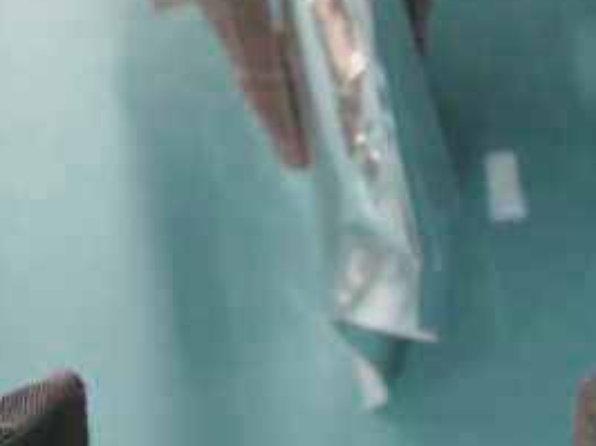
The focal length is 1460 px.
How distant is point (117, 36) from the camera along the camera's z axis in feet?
1.36

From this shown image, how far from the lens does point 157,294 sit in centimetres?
39.7

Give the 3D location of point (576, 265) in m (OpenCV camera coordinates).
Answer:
(0.076, 0.011, 0.395)

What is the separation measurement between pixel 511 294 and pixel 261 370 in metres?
0.07

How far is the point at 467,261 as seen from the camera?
397 mm

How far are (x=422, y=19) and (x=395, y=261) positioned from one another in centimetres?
9.1

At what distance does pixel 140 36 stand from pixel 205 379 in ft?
0.32

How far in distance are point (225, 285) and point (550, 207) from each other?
0.300ft

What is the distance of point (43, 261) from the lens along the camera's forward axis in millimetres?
400

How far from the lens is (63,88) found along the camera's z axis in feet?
1.35

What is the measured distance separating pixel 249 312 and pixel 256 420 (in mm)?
29

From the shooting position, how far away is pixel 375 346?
0.39 meters

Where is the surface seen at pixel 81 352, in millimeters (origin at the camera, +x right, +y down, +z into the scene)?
(-58, 35, 393)

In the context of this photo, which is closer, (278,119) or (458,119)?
(278,119)

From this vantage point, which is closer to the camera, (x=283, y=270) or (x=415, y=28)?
(x=415, y=28)

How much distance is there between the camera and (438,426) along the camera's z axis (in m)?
0.39

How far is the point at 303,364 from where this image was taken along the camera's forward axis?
39.1 centimetres

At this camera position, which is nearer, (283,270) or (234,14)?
(234,14)

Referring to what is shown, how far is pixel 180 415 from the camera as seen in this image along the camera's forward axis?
388 millimetres

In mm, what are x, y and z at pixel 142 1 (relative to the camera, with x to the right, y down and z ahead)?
(-44, -62, 418)

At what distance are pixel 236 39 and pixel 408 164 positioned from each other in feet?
0.32
